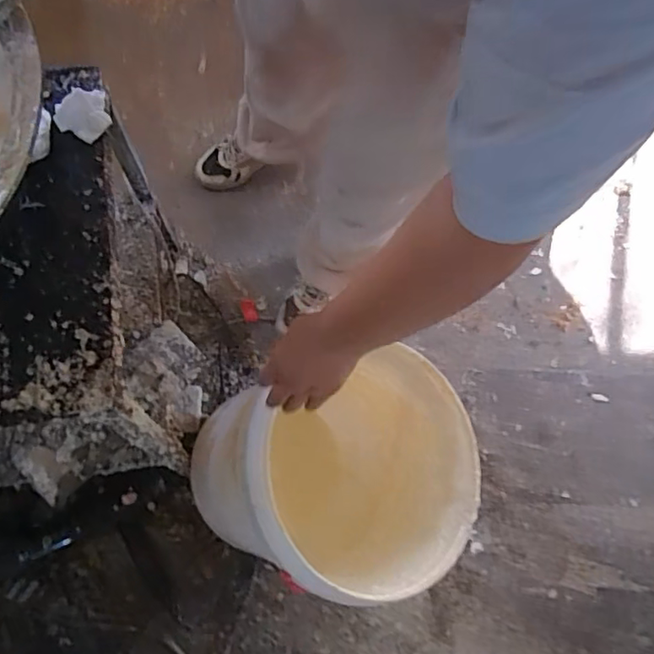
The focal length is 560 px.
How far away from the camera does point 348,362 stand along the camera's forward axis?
518 mm

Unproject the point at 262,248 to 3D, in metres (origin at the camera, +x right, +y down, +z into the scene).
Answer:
(-0.137, -0.164, 1.131)

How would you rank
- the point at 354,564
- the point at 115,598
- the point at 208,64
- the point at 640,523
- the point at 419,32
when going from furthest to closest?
the point at 208,64 > the point at 640,523 > the point at 115,598 > the point at 354,564 > the point at 419,32

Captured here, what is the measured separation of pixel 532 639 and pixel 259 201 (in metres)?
0.926

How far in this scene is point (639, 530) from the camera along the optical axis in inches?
41.62

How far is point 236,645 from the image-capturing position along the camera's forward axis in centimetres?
95.1

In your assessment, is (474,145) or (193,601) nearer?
(474,145)

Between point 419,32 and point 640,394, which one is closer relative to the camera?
point 419,32

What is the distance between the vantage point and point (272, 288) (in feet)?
3.636

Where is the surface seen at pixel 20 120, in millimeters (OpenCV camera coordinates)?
(-254, -172, 437)

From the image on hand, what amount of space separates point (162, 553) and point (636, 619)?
79.9cm

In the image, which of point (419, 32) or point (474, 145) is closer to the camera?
point (474, 145)

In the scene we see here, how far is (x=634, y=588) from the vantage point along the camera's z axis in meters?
1.020

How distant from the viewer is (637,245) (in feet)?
3.847

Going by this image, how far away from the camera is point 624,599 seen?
101.8 cm

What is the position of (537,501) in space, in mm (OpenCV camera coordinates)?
(371, 305, 1053)

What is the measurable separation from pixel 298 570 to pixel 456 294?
385 mm

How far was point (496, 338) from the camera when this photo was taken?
1123 millimetres

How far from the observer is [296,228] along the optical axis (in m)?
1.138

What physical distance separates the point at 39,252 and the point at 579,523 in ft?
3.205

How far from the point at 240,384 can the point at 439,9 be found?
76.7 cm

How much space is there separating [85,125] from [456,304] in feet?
1.499

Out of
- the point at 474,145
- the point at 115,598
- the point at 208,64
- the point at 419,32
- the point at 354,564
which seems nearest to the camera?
the point at 474,145
